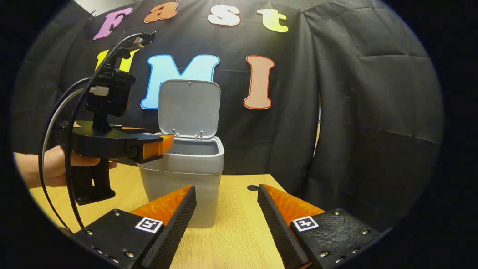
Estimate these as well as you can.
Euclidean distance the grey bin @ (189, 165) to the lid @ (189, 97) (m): 0.240
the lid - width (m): 0.192
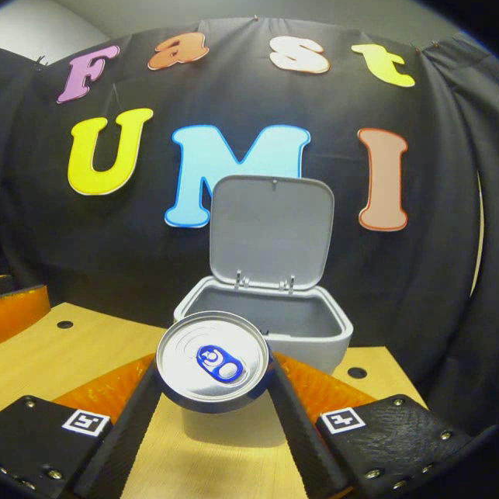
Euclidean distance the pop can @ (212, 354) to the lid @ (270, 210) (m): 0.290
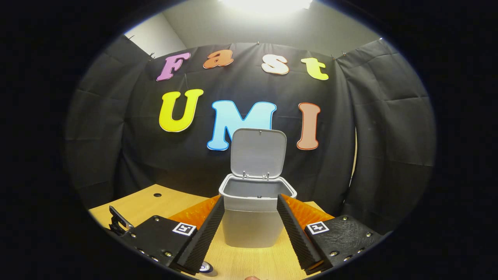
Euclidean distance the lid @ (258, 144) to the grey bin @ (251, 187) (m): 0.186
